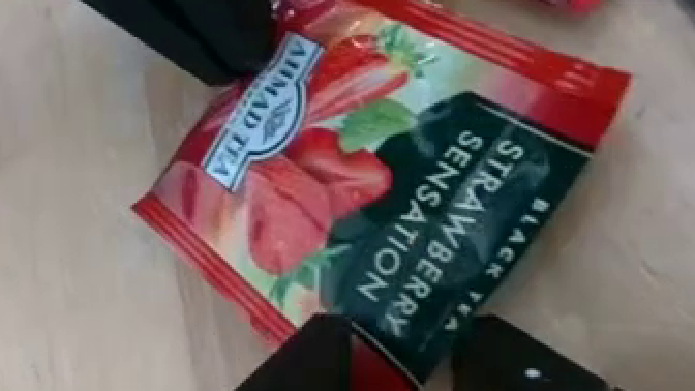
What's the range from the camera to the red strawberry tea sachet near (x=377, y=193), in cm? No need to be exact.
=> 11 centimeters.
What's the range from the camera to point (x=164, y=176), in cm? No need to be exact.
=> 13 centimeters.
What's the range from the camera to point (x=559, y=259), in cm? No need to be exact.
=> 10 centimeters.
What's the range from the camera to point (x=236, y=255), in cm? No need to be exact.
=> 12 centimeters.
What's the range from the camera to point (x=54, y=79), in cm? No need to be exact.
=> 16 centimeters.
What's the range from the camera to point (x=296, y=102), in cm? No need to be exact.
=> 12 centimeters.
